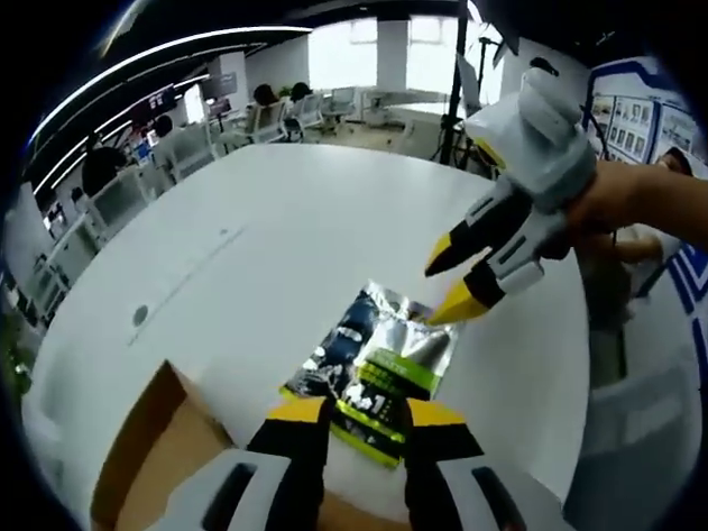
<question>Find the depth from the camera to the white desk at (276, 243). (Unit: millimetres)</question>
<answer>around 349 millimetres</answer>
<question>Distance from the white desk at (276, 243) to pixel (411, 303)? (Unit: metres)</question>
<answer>around 0.218 metres</answer>
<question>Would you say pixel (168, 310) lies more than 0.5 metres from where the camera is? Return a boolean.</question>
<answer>false</answer>
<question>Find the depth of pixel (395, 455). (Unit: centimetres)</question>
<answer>around 14.5 centimetres</answer>
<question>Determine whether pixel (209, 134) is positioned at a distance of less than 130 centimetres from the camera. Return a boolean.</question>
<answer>false</answer>
